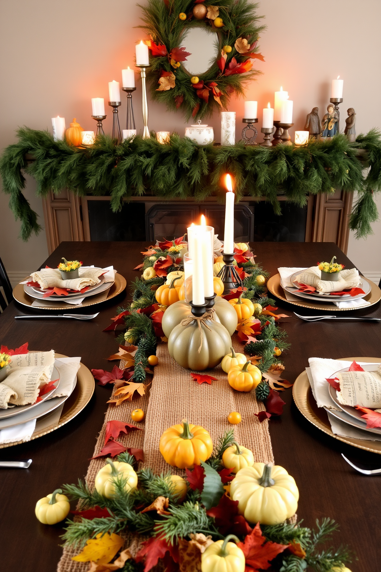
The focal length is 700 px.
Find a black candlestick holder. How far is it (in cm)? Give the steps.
Location: (130, 108)
Opposite edges: (128, 87), (130, 128)
Span in the image = sqrt((130 - 128)^2 + (128 - 87)^2) = 41 px
Physical span ≈ 21.2 cm
Distance from the camera = focal length * physical span / span in the image = 700 * 21.2 / 41 = 362.0 cm
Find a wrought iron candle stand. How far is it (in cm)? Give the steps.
Location: (144, 100)
Opposite edges: (142, 63), (146, 138)
Span in the image = sqrt((146 - 142)^2 + (138 - 63)^2) = 75 px
Physical span ≈ 36.1 cm
Distance from the camera = focal length * physical span / span in the image = 700 * 36.1 / 75 = 336.9 cm
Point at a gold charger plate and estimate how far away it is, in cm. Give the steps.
Location: (86, 302)
Opposite edges: (16, 301), (125, 287)
Span in the image = sqrt((125 - 16)^2 + (301 - 287)^2) = 110 px
Physical span ≈ 30.0 cm
Distance from the camera = focal length * physical span / span in the image = 700 * 30.0 / 110 = 190.9 cm
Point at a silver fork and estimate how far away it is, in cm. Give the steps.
Location: (60, 316)
Opposite edges: (15, 317), (97, 315)
Span in the image = sqrt((97 - 15)^2 + (317 - 315)^2) = 82 px
Physical span ≈ 21.1 cm
Distance from the camera = focal length * physical span / span in the image = 700 * 21.1 / 82 = 180.1 cm
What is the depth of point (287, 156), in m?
3.06
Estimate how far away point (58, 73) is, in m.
3.59
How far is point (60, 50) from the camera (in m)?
3.55
